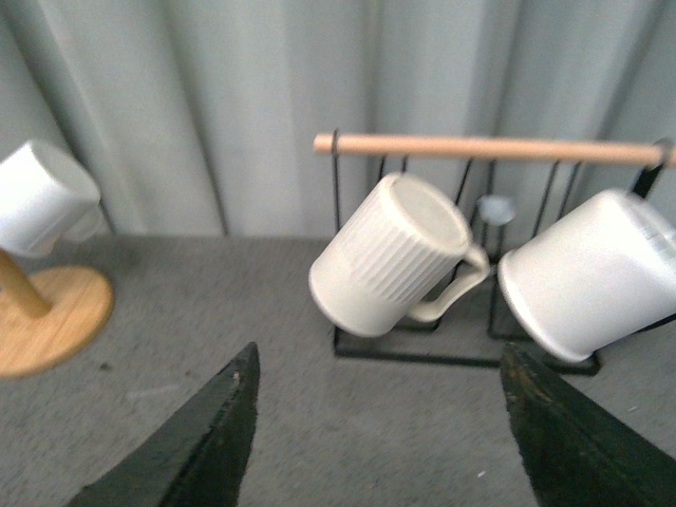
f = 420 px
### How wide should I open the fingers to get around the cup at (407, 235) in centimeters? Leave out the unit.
11.9

